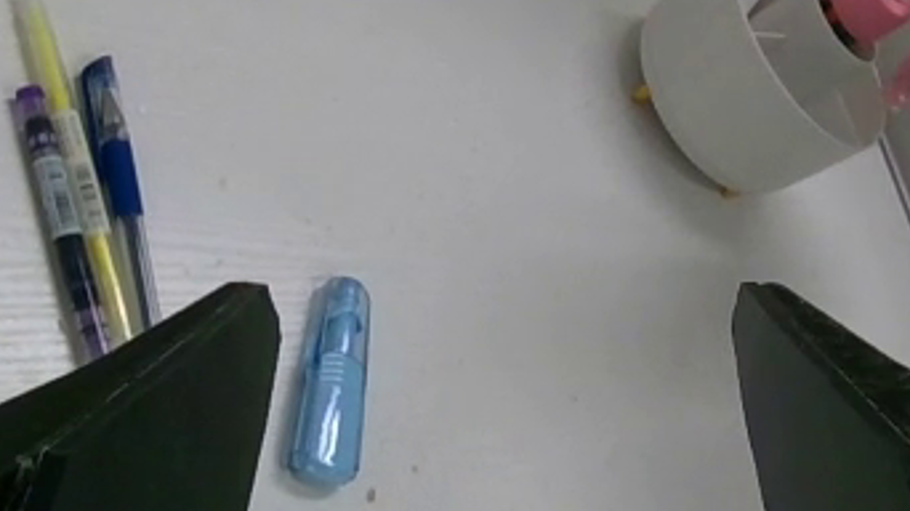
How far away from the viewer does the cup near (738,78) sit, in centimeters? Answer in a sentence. The camera sees the cup near (738,78) at a depth of 58.6 cm.
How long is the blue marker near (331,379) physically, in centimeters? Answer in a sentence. The length of the blue marker near (331,379) is about 8.4 cm.
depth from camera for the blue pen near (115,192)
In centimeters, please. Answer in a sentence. The camera sees the blue pen near (115,192) at a depth of 37.4 cm.
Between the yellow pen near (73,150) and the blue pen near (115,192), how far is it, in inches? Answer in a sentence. The Euclidean distance from the blue pen near (115,192) to the yellow pen near (73,150) measures 0.8 in.
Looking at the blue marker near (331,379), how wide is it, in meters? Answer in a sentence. The real width of the blue marker near (331,379) is roughly 0.025 m.
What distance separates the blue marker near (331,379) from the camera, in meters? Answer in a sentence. In this image, the depth of the blue marker near (331,379) is roughly 0.398 m.
